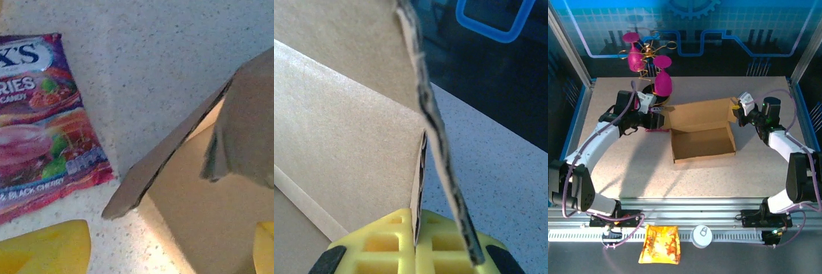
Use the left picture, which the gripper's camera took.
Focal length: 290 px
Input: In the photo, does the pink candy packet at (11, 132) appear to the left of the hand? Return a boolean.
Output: true
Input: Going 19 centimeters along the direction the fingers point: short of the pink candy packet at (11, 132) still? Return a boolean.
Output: false
